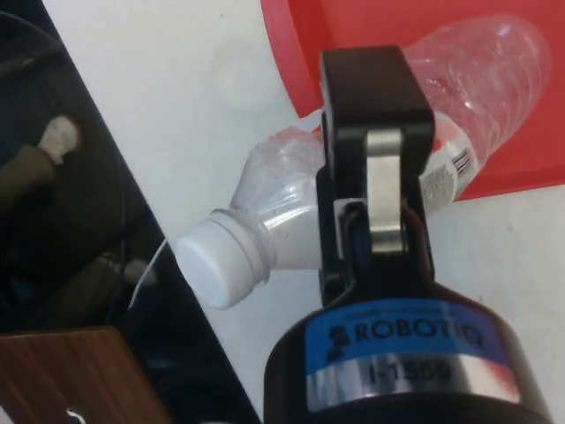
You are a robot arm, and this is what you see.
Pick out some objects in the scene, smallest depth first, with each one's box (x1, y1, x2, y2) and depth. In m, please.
red tray: [262, 0, 565, 199]; 0.369 m
brown wooden cabinet: [0, 328, 171, 424]; 0.806 m

